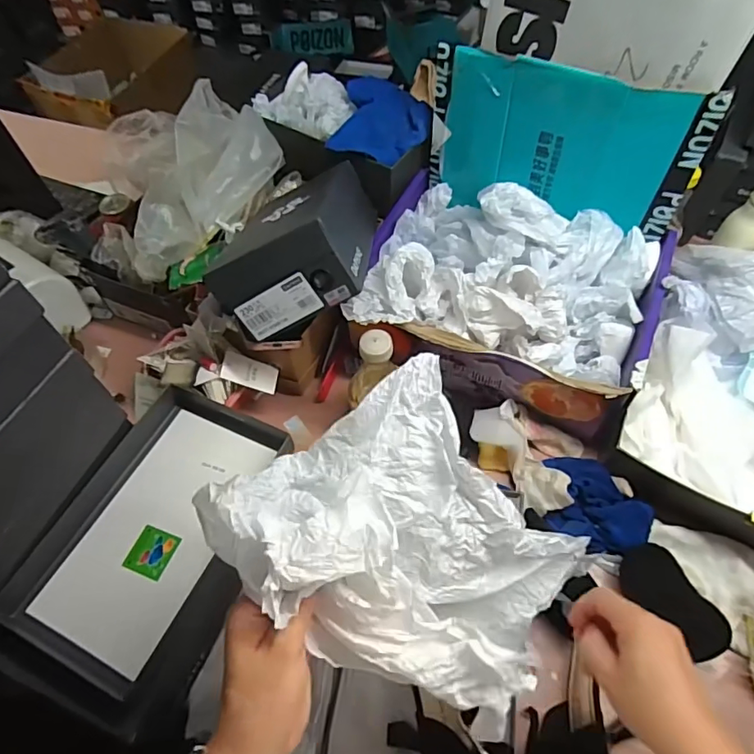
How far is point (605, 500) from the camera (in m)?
0.641
